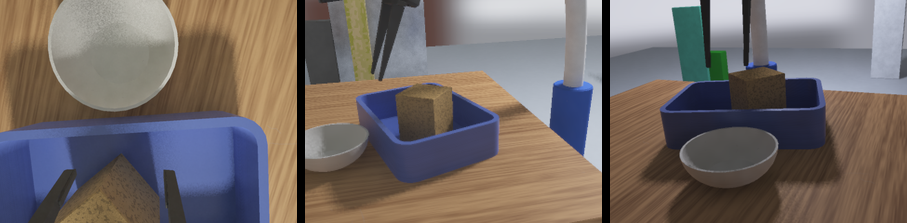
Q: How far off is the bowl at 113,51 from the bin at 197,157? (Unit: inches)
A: 5.8
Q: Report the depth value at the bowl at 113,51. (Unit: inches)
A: 8.8
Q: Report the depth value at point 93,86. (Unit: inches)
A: 8.5
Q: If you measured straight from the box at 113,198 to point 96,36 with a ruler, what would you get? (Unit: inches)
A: 6.4
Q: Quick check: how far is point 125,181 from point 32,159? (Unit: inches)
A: 4.8
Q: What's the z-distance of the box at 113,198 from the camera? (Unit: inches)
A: 5.9
